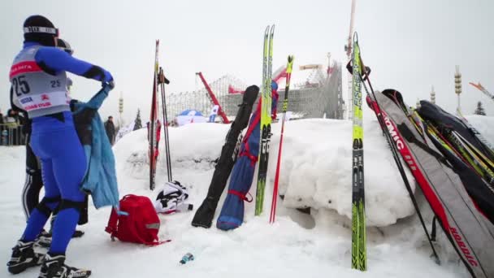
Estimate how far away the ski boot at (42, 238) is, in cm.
232.0
